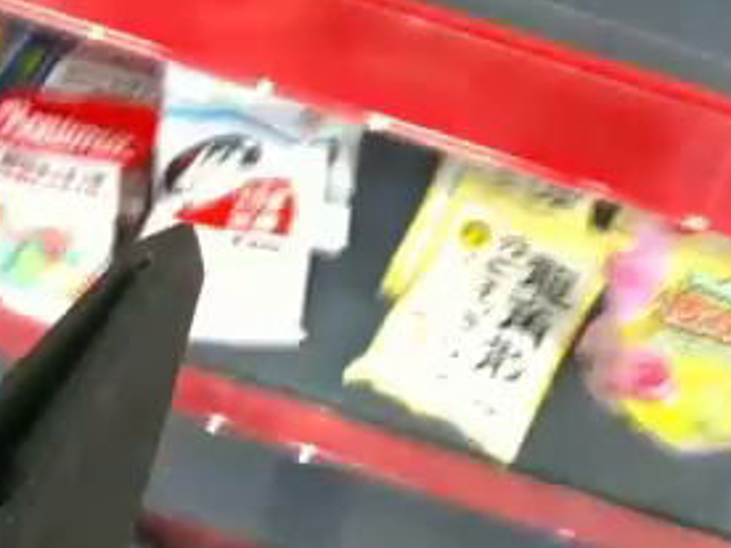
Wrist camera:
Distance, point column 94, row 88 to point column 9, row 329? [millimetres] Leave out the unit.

201

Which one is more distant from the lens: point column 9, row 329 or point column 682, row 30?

point column 9, row 329

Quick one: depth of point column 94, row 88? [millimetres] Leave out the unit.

723

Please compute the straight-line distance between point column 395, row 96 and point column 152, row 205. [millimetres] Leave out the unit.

442

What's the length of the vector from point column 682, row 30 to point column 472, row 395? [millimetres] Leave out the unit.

395

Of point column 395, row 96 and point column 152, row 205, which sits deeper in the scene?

point column 152, row 205

